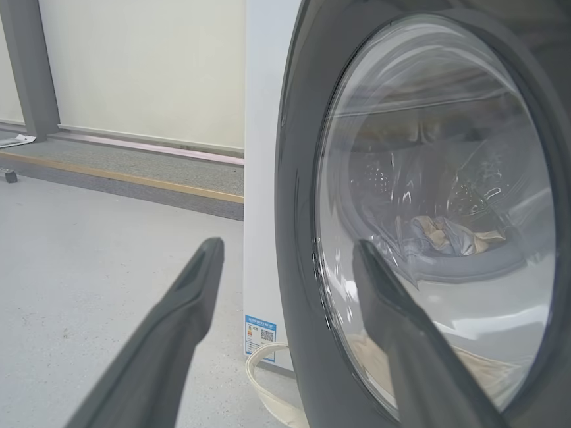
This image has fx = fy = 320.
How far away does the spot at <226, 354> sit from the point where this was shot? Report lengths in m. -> 0.727
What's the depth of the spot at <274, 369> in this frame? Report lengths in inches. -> 26.7
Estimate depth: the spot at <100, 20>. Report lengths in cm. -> 149.8
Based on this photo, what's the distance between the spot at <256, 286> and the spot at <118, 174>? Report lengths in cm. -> 116.0
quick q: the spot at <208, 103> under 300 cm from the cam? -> Yes
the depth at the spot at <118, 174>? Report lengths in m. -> 1.476
